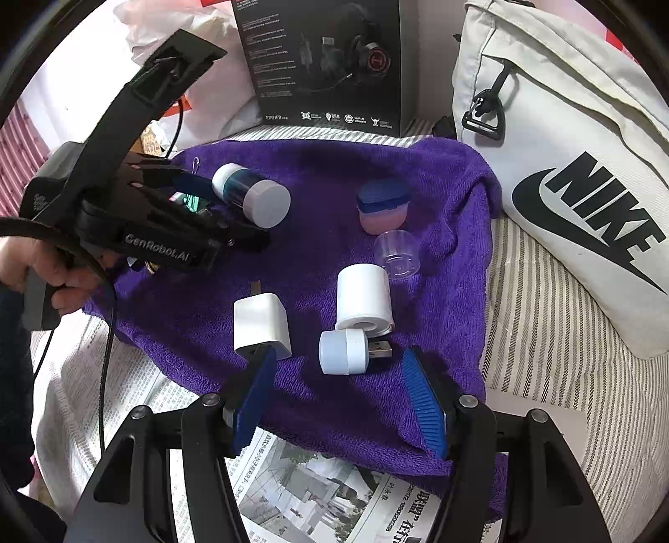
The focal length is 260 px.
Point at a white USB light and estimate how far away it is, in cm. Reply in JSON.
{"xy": [349, 351], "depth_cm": 11.5}
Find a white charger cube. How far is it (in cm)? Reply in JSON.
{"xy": [261, 328], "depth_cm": 12.1}
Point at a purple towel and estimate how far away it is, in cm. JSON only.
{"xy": [317, 167], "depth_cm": 21.4}
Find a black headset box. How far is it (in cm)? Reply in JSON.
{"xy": [326, 63], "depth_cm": 21.3}
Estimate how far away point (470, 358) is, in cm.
9.8
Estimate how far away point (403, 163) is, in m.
0.186
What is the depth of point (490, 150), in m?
0.151
